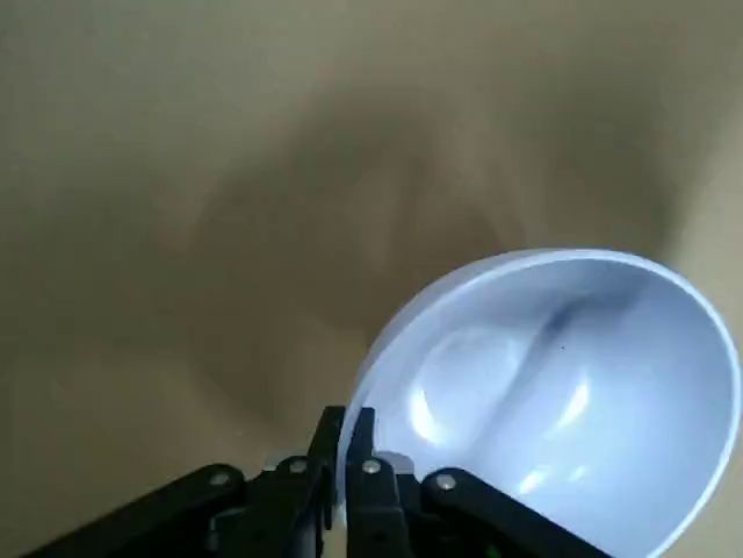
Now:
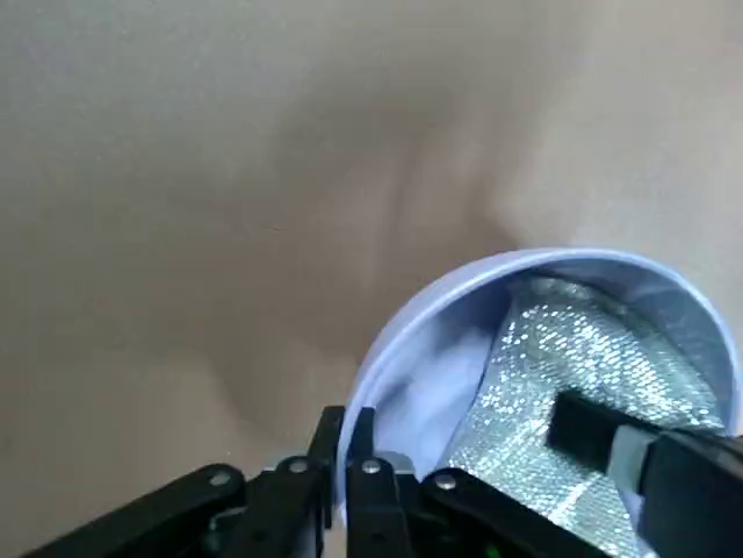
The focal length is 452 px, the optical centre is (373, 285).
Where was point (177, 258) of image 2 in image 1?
[189, 249]
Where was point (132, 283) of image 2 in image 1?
[148, 272]
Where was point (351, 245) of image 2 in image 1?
[355, 236]
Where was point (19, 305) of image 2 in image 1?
[42, 294]
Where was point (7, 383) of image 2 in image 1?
[31, 368]
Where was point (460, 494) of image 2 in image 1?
on the gripper
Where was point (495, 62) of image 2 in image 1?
[493, 58]
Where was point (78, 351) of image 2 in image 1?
[97, 338]
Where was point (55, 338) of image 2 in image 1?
[75, 326]
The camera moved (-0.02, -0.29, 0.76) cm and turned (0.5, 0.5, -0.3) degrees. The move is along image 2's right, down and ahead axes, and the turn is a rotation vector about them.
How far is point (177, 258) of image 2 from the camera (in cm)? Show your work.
Match in image 1: (189, 249)
Lens distortion: small
Without the rotation = (189, 249) rotated by (-0.5, -0.5, 0.3) degrees = (185, 252)
Disparity in x = 185 − 177 = 8 px, too small to triangulate
Depth ≈ 16.1 cm
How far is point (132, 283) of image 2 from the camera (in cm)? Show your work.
Match in image 1: (148, 272)
Lens distortion: small
Without the rotation = (148, 272) rotated by (-0.5, -0.5, 0.3) degrees = (143, 275)
Disparity in x = 143 − 132 = 11 px
Pixels from centre = 143 − 373 = -230 px
Depth = (focal length × move right − pixels from centre × move ahead) ÷ disparity = (452 × (-0.02) − (-230) × 0.76) ÷ 11 = (-9.04 − (-174.8)) ÷ 11 = 165.76 ÷ 11 = 15.1 cm
